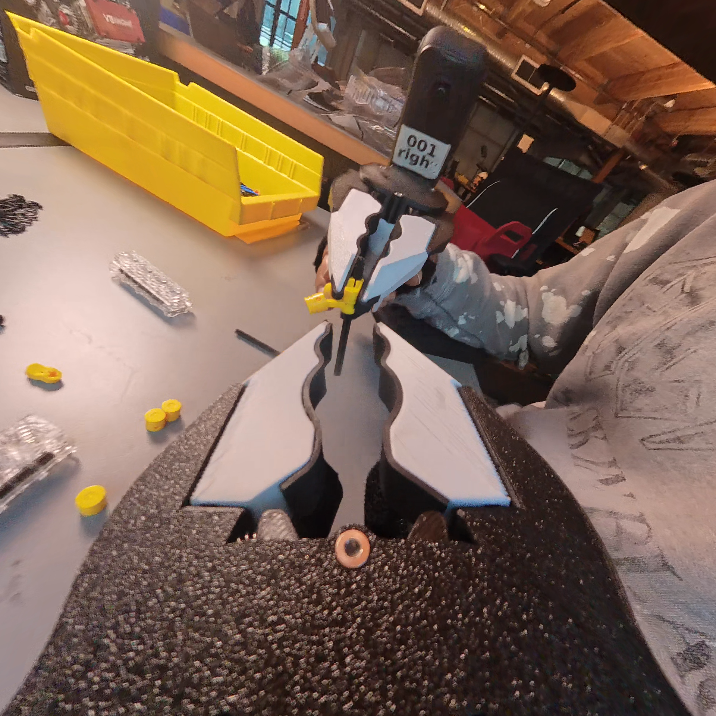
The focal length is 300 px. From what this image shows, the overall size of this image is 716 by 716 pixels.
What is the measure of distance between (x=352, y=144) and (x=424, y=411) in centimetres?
64.3

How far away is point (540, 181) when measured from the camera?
121.2 centimetres

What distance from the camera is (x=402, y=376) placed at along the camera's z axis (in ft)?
0.330

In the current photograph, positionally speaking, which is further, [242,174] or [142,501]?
[242,174]

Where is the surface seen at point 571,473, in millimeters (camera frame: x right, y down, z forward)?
(151, 82, 213)

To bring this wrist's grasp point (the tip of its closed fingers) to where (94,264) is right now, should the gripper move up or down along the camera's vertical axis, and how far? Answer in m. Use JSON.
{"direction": "up", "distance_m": 0.064}

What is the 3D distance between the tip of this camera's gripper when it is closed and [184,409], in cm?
12.7

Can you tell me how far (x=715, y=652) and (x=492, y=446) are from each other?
168 mm

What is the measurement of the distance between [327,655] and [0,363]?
234 mm

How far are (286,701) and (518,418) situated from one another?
304 mm

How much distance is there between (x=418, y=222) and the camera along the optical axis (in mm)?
208

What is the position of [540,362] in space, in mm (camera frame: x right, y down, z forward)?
(242, 6, 398)

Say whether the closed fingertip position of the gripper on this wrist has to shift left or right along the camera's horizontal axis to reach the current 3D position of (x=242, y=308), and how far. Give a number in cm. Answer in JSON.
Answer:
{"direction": "left", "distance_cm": 11.1}

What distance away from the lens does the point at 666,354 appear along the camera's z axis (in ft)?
0.655

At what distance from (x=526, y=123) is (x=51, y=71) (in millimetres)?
6565

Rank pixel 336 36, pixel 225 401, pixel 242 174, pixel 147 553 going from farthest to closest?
1. pixel 336 36
2. pixel 242 174
3. pixel 225 401
4. pixel 147 553

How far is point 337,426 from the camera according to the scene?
0.768ft

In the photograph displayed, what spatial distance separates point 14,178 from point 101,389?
0.279 m

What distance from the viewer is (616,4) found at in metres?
2.605

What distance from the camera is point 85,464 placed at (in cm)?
15.0

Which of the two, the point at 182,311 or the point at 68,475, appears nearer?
the point at 68,475

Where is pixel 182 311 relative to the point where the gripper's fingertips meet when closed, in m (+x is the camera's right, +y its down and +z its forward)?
(-0.146, -0.025, 0.098)

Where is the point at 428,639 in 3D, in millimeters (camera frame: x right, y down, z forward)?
(10, 40, 42)

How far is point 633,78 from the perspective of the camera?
4670mm

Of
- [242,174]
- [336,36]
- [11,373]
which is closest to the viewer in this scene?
[11,373]

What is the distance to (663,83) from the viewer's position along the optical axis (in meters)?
4.272

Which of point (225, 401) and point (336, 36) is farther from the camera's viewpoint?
point (336, 36)
